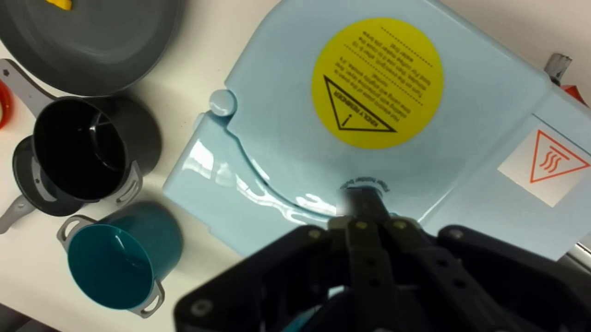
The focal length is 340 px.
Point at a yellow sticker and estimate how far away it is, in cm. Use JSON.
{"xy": [378, 82], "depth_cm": 17.2}
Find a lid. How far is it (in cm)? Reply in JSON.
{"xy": [286, 115], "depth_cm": 18.4}
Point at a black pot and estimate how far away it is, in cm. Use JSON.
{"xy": [78, 147], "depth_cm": 41.7}
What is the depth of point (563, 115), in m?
0.166
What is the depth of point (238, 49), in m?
0.387
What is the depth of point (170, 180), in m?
0.208
